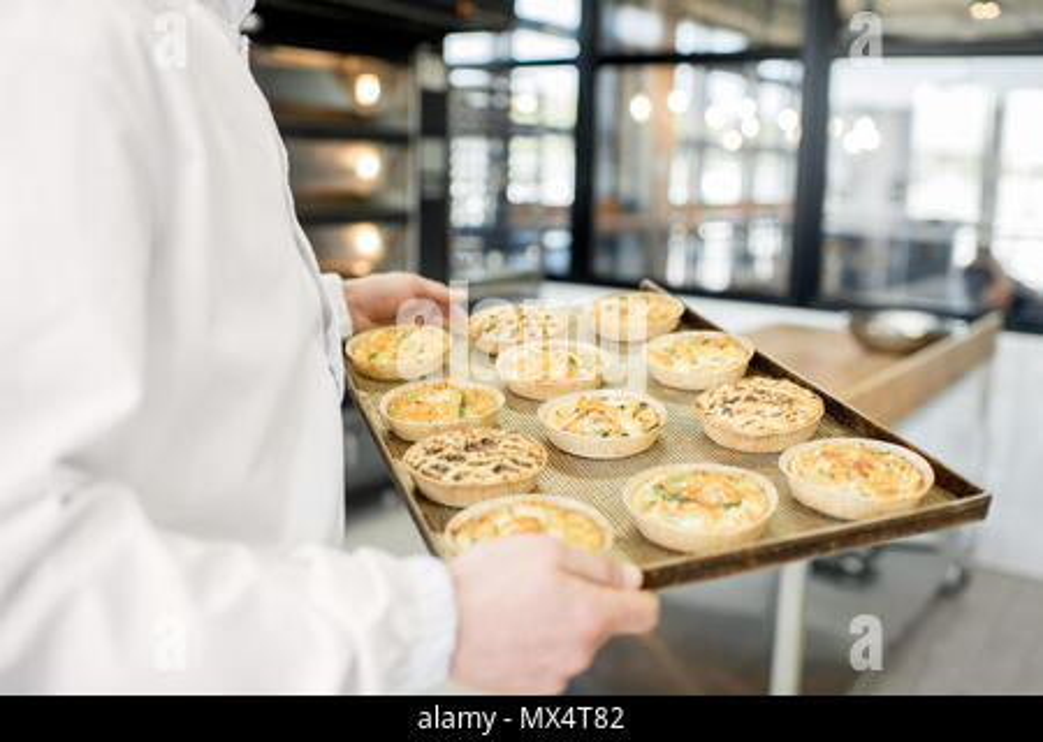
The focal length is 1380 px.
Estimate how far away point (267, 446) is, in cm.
84.5
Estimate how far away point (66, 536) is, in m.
0.730
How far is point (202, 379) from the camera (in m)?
0.800
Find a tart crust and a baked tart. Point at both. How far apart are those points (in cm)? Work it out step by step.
Tart crust: pixel (529, 502), depth ~ 98.4 cm
Baked tart: pixel (529, 522), depth ~ 94.7 cm
Offset across the image ~ 1.1 cm
Depth offset = 98.4 - 94.7 = 3.7 cm
Distance = sqrt(offset across the image**2 + depth offset**2) = sqrt(1.1**2 + 3.7**2) = 3.9 cm
